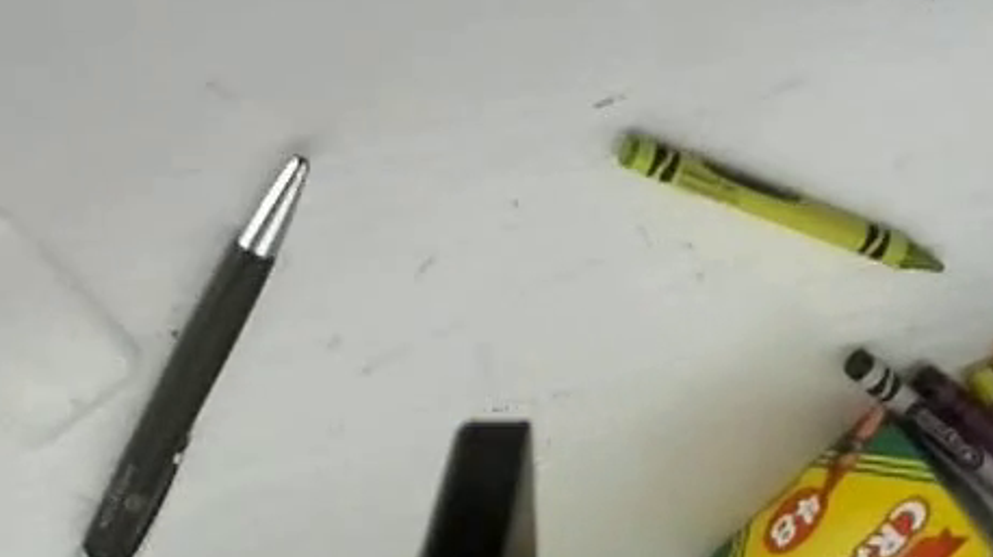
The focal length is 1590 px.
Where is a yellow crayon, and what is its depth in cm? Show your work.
Position in the image: (671, 165)
Edge pixels: (617, 145), (942, 266)
Apparent size = sqrt((942 - 617)^2 + (266 - 145)^2) = 347 px
Physical size: about 9.2 cm
Distance = focal length * physical size / apparent size = 1590 * 9.2 / 347 = 42.2 cm
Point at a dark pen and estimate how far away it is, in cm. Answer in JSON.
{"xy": [131, 501], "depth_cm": 39.2}
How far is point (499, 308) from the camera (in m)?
0.403
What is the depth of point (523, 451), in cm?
14.7
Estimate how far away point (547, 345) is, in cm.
40.9
